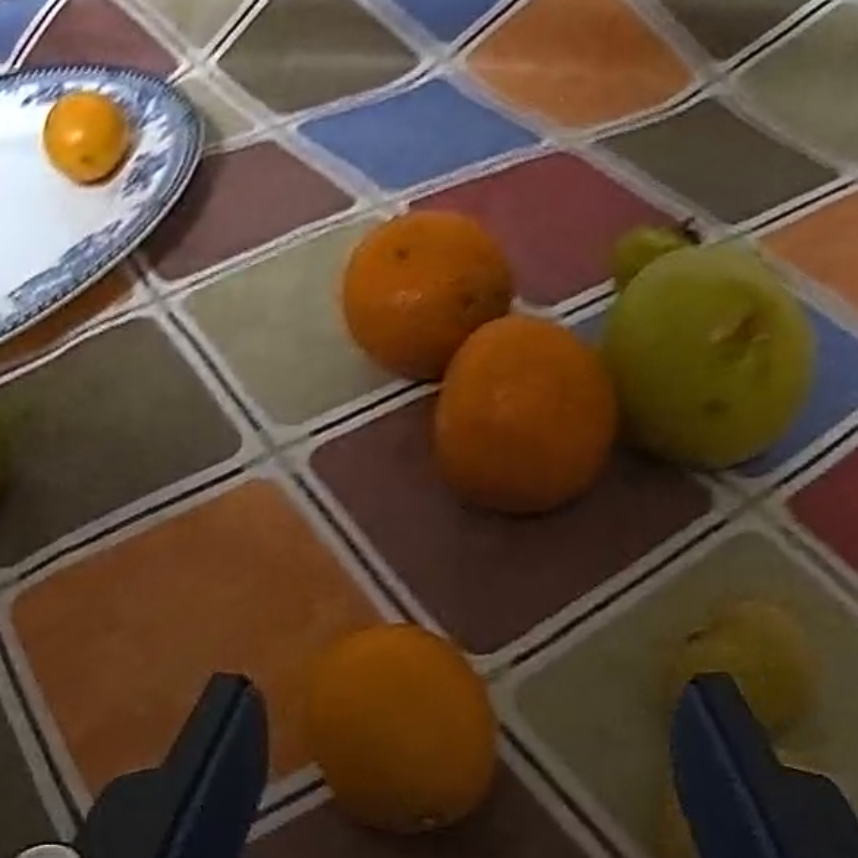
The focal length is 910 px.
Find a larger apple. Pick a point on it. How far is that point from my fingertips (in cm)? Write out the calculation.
Where the fingertips would meet: pixel (476, 697), depth ≈ 12.9 cm
Larger apple: pixel (704, 342), depth ≈ 17.5 cm
Forward = object depth − fingertip depth = 17.5 − 12.9 = 4.6 cm
Right of the fingertips ≈ 4.6 cm
Down from the fingertips ≈ -5.7 cm
Total distance = √(forward² + right² + down²) = √(4.6² + 4.6² + (-5.7)²) = 8.6 cm
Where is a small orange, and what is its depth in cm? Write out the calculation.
Location: (525, 421)
Opposite edges: (503, 512), (550, 322)
Apparent size = √((550 − 503)² + (512 − 322)²) = 196 px
True size ≈ 3.9 cm
Distance from the camera = focal length × true size ÷ apparent size = 910 × 3.9 ÷ 196 = 18.1 cm
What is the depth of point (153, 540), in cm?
19.0
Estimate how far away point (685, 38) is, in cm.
32.0
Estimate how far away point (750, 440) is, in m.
0.18
